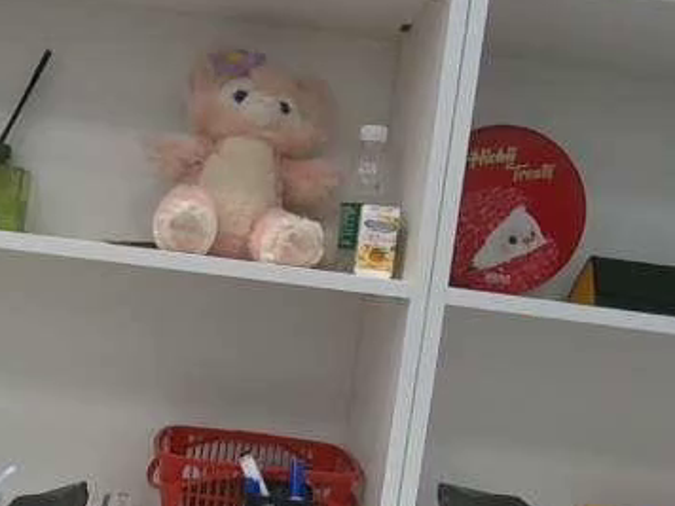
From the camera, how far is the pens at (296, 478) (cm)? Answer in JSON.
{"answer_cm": 79.5}
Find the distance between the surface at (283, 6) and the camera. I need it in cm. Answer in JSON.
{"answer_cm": 94.6}
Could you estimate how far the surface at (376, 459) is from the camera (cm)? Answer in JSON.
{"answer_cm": 83.3}
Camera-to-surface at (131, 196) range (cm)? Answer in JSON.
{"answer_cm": 98.0}
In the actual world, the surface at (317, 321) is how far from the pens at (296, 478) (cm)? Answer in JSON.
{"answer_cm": 27.1}
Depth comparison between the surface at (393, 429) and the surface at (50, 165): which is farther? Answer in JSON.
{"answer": "surface at (50, 165)"}
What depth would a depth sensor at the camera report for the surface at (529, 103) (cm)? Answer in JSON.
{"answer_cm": 107.1}
